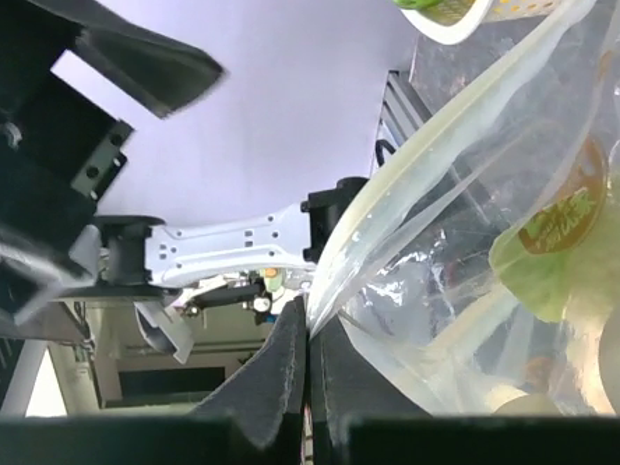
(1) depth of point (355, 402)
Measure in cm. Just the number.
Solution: 8.0
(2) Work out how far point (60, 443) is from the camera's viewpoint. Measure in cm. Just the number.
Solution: 3.3
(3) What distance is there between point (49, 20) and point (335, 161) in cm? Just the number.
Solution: 64.2
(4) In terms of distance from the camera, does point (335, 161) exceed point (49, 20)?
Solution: Yes.
